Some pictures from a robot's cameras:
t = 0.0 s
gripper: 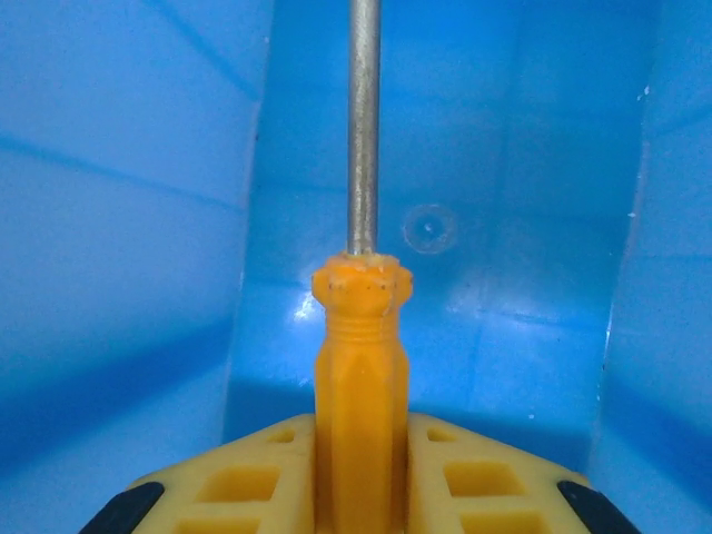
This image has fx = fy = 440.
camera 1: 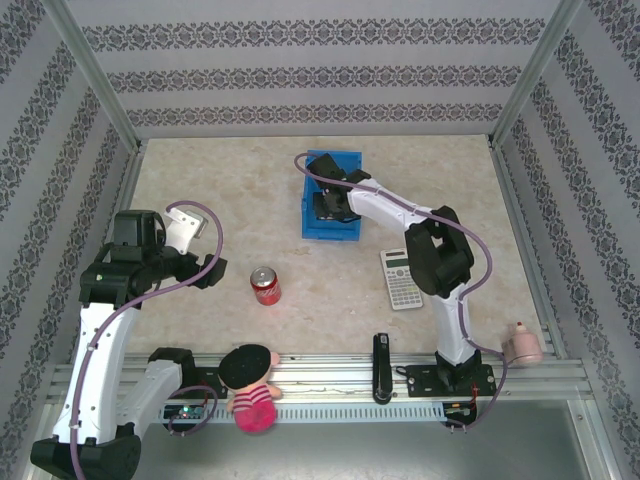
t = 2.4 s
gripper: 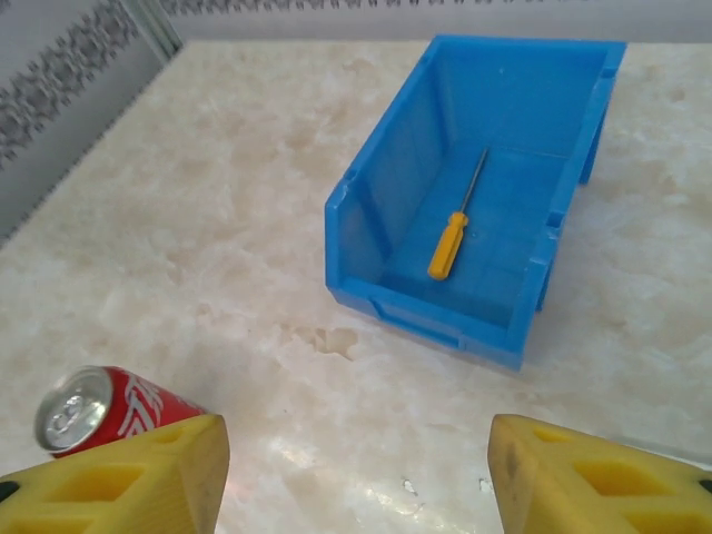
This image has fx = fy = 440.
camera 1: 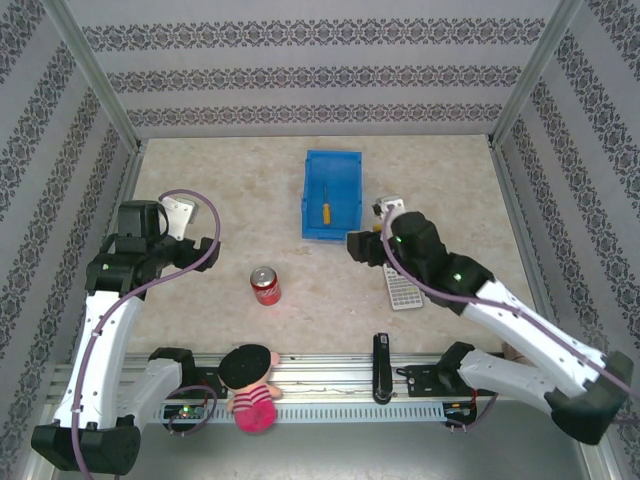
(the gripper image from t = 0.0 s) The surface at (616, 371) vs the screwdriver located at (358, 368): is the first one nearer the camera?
No
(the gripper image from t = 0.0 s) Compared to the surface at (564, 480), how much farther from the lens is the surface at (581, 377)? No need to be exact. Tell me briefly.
Roughly 3in.
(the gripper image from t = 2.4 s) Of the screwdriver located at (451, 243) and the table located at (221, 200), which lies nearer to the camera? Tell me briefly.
The screwdriver is closer to the camera.
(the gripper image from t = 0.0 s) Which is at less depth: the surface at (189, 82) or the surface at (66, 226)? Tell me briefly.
The surface at (66, 226) is the nearer one.
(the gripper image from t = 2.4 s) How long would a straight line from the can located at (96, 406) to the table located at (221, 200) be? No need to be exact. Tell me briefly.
Roughly 12in.
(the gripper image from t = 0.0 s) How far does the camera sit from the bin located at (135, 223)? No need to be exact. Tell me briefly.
Roughly 4in.
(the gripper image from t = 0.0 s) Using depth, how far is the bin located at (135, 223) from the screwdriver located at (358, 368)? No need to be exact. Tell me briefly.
Roughly 2in in a straight line.
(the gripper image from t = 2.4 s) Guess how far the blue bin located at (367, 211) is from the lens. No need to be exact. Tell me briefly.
About 14in.
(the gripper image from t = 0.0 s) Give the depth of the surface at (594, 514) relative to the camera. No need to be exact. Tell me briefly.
2in.
